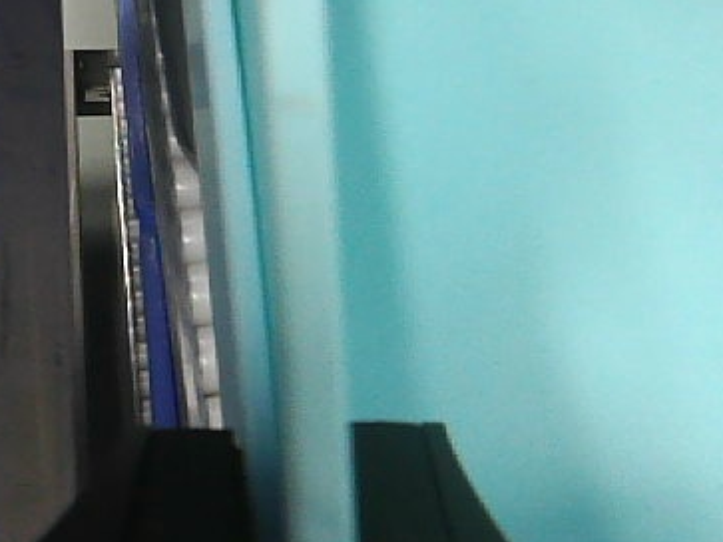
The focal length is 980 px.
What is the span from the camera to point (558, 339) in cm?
20.2

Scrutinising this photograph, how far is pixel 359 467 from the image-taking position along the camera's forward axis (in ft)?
0.324

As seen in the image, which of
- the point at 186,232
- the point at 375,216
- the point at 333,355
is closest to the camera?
the point at 333,355

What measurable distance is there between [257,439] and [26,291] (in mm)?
324

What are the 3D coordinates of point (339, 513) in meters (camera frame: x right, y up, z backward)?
(-0.002, -0.021, -0.088)

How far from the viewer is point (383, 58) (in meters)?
0.201

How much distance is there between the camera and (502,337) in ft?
0.654

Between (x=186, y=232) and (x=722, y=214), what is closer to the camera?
(x=722, y=214)

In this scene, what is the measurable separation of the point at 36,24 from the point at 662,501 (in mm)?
421

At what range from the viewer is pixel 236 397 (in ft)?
0.342

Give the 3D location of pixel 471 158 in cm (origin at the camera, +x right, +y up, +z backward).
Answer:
(2.2, 2.3, -20.3)

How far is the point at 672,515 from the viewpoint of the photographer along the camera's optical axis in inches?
7.96

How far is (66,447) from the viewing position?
1.158ft

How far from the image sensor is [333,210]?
0.317 feet

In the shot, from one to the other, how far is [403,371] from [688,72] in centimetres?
8.7

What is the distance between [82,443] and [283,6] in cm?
29.6

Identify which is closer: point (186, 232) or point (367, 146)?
point (367, 146)
